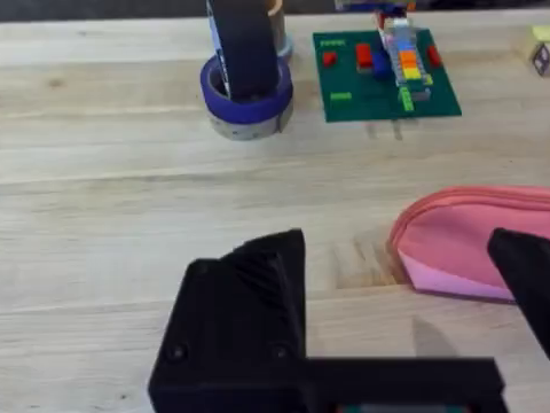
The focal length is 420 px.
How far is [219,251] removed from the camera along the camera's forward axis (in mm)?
397

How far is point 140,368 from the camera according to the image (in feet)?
1.132

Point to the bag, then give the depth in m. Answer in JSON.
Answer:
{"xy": [469, 235], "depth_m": 0.333}

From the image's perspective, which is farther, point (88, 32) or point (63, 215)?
point (88, 32)

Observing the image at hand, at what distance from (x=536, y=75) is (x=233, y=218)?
426 mm

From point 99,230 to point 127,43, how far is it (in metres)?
0.280

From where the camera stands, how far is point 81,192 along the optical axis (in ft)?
1.439

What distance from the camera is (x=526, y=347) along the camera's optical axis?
0.339 m

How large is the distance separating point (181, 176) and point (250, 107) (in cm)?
10.2

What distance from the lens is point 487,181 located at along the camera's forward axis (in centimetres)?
42.7

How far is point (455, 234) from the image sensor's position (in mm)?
337

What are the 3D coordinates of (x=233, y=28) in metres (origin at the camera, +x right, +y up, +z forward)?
(-0.036, 0.158, 0.376)

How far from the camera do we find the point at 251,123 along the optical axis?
1.457ft

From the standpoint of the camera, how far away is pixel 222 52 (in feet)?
1.241

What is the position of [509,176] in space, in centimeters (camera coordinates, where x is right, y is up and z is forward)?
(25.1, 3.3, 43.1)

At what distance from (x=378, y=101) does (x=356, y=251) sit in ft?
0.654

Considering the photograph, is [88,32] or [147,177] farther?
[88,32]

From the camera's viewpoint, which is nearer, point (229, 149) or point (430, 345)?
point (430, 345)
